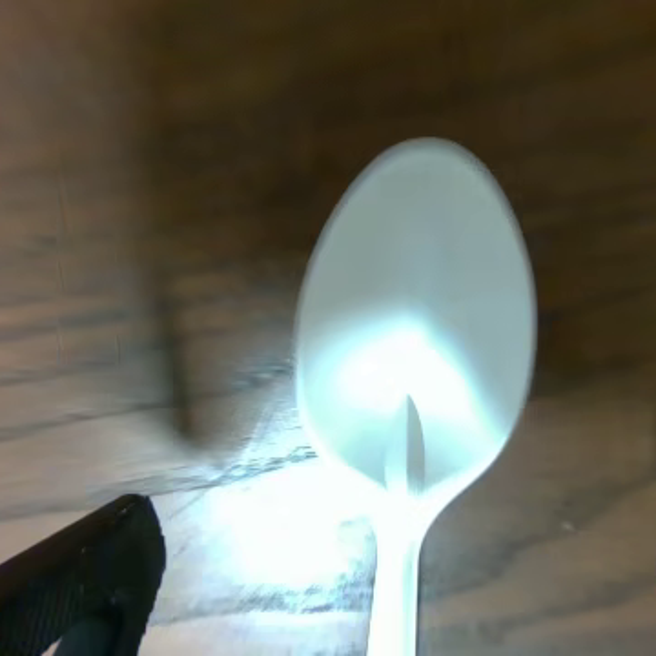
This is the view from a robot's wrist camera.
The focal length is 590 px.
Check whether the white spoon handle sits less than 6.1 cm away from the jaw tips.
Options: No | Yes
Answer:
Yes
